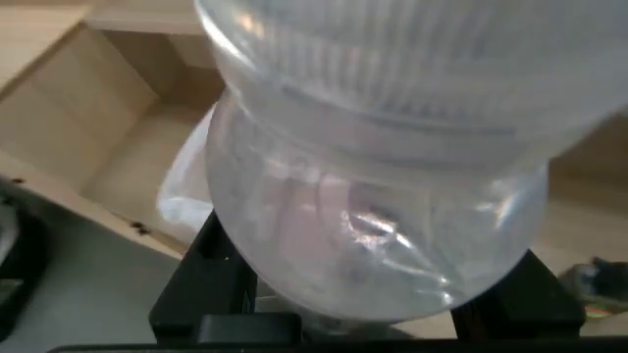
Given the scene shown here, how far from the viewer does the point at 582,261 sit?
0.45 meters

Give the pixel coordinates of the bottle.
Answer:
[378,186]

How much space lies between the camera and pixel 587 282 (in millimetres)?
405

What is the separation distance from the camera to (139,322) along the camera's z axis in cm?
118.4

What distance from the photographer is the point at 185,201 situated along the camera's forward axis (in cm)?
58.1

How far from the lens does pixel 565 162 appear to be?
1.721 ft

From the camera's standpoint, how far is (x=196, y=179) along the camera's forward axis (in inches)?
24.21
